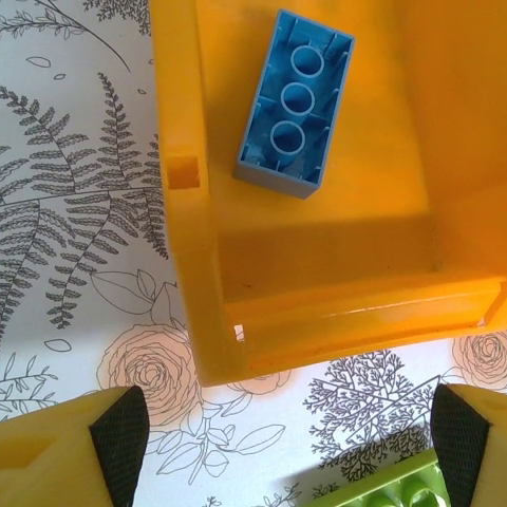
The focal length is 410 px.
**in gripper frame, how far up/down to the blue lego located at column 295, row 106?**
54 mm up

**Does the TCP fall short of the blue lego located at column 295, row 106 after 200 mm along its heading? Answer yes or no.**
No

